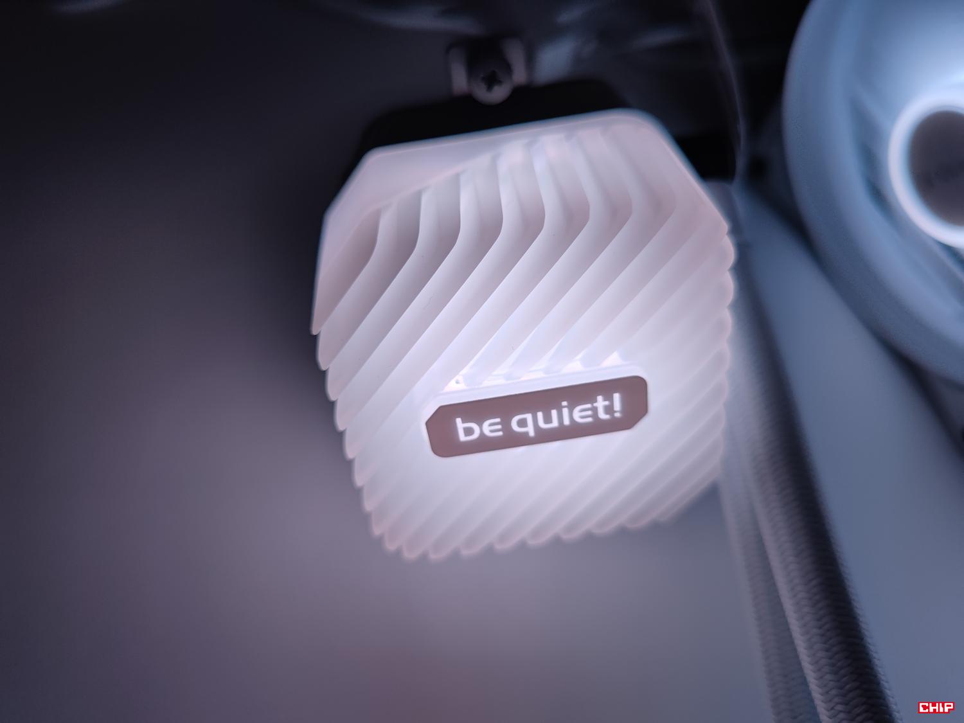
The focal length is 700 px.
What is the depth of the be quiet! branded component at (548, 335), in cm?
14.3
